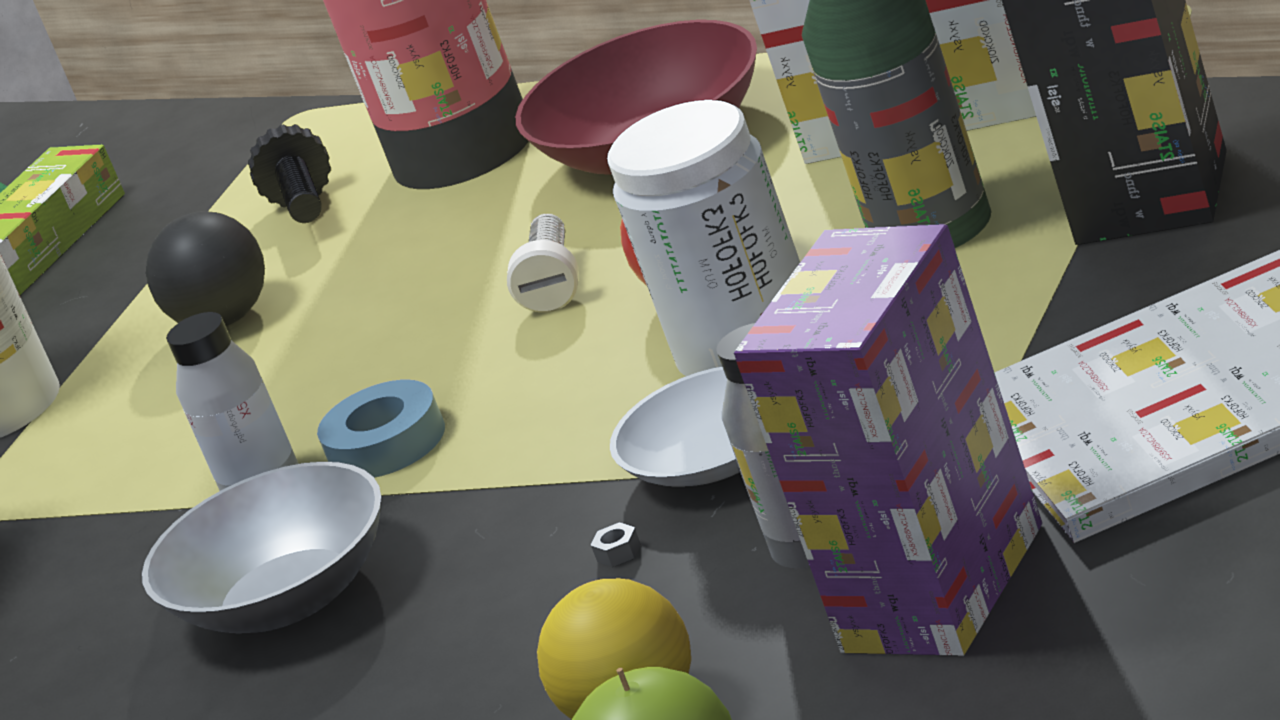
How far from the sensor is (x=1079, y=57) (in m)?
1.79

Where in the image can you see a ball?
(607, 639)

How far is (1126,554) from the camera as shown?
159.6 cm

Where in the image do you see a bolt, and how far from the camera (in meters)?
[543,268], 1.950 meters

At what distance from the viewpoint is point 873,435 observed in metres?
1.52

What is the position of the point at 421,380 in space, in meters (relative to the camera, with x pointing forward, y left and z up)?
(1.946, 0.116, -0.011)

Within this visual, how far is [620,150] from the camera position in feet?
5.92

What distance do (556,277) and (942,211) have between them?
220 mm

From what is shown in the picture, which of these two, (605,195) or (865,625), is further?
(605,195)

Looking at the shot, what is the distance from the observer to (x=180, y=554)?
5.948 feet

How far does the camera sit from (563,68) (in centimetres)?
213.7

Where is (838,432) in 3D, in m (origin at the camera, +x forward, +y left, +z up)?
(1.527, -0.082, -0.030)

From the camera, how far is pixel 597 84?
2.14 m

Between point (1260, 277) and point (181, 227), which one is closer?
point (1260, 277)

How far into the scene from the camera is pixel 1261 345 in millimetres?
1681

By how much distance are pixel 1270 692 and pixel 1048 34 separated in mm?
425

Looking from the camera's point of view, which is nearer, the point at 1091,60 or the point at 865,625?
the point at 865,625

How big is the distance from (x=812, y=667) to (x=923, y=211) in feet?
1.15

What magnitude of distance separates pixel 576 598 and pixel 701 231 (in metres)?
0.27
